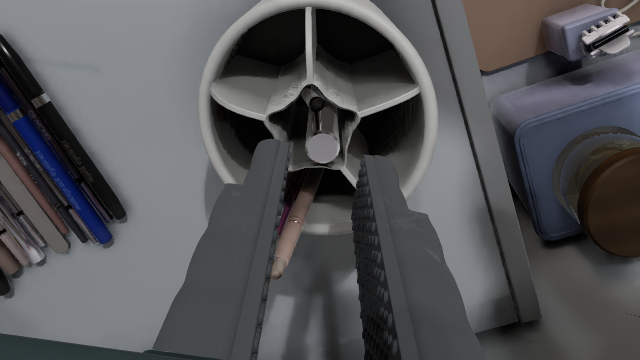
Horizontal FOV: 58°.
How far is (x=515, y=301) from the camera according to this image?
41.4 centimetres

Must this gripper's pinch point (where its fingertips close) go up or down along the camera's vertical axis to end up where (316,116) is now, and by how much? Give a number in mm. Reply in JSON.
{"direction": "up", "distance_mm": 28}

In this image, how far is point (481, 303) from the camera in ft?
1.359

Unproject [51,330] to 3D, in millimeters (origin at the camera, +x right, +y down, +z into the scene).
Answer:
(-196, 110, 425)

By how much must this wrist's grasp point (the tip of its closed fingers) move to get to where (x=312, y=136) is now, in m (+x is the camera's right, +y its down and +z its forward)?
(-0.004, -0.018, 0.031)

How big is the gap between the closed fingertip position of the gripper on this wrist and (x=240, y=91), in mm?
79

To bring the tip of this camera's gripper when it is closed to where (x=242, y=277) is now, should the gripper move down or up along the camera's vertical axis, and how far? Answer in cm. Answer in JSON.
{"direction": "down", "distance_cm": 2.0}

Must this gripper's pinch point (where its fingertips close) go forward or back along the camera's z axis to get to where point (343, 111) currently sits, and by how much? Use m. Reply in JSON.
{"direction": "forward", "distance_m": 0.076}

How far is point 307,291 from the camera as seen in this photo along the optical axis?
412 mm

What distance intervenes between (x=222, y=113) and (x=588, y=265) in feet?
1.081

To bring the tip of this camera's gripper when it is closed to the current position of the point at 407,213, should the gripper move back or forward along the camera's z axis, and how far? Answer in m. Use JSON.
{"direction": "back", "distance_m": 0.048}

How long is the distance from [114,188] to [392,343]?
1.030 ft

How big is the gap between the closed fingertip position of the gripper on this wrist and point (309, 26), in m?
0.068

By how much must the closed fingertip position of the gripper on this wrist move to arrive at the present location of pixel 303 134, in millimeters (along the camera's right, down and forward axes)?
(-9, -23, 86)

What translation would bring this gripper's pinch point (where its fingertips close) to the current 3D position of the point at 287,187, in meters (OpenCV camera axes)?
(-0.016, 0.004, 0.077)

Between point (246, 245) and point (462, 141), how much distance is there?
10.51 inches

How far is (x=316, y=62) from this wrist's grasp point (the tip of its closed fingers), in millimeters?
91

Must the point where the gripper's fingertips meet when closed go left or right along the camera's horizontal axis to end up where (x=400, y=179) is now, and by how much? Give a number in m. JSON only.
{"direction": "right", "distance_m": 0.036}

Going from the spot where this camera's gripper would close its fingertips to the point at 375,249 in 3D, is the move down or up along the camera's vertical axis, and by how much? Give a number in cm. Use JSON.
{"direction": "down", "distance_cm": 1.8}

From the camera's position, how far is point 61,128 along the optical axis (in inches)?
14.13
